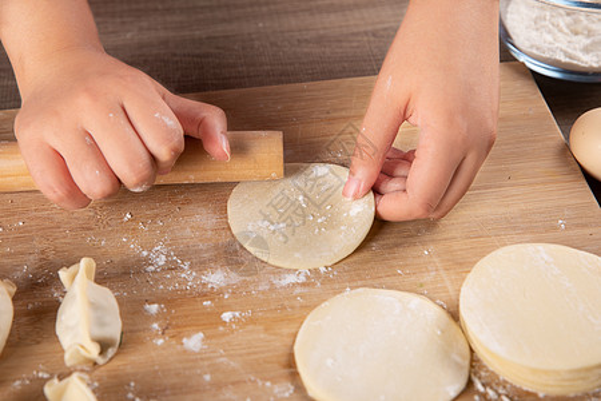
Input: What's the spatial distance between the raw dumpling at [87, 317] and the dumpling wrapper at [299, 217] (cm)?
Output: About 13.6 cm apart.
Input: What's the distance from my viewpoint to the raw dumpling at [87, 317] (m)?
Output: Maybe 0.441 m.
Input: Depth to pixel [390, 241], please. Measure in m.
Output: Its depth is about 0.499 m.
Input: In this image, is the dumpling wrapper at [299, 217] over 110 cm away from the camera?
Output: No.
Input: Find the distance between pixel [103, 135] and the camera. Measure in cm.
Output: Pixel [103, 135] sits about 45.2 cm away.
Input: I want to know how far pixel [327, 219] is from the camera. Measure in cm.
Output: 50.0 cm or so.
